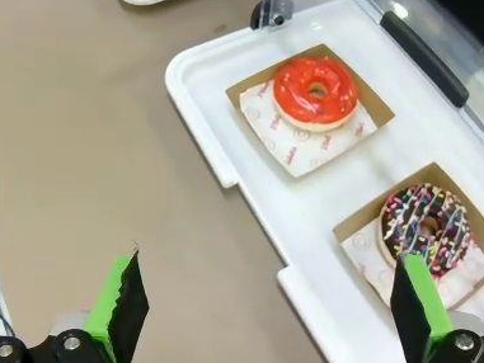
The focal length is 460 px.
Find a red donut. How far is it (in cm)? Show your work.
Position in the image: (315, 90)
Opposite edges: (273, 94), (357, 94)
Size in pixels = 357 - 273 = 84 px
Actual size ≈ 9.3 cm
Distance = focal length · actual size / size in pixels = 460 · 9.3 / 84 = 50.9 cm
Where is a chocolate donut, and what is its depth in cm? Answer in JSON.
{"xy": [423, 217], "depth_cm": 42.3}
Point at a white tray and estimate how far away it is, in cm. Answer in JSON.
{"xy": [299, 211], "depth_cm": 45.5}
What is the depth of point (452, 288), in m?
0.396
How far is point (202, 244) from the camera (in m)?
0.437
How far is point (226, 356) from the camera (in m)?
0.382
